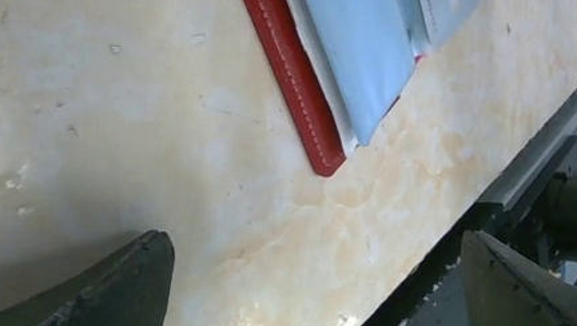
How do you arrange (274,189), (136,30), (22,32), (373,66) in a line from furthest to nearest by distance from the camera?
(373,66)
(274,189)
(136,30)
(22,32)

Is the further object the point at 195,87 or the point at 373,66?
the point at 373,66

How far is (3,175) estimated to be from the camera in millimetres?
123

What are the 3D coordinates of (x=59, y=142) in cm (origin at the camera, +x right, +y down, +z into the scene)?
(-5.1, -0.5, 13.2)

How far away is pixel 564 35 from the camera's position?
0.47m

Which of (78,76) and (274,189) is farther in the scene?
(274,189)

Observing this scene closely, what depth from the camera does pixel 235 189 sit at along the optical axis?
177 mm

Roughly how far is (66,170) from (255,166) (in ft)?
0.21

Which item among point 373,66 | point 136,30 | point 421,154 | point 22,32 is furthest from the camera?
point 421,154

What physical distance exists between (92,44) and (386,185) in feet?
0.48

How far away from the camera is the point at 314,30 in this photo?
0.627 ft

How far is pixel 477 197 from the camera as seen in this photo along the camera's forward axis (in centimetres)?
33.3

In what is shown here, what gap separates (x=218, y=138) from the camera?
17.0 cm

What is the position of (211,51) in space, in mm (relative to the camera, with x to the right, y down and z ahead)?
(-22, -32, 166)

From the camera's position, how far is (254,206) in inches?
7.25

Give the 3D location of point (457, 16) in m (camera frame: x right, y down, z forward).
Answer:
(0.078, -0.067, 0.262)

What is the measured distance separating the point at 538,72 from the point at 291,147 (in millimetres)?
289

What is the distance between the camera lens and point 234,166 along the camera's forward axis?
0.577 feet

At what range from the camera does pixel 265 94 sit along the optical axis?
0.18 meters

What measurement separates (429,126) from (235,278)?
14.1cm

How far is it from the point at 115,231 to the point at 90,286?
42mm

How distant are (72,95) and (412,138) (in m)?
0.17

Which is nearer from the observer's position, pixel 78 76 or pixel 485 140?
pixel 78 76
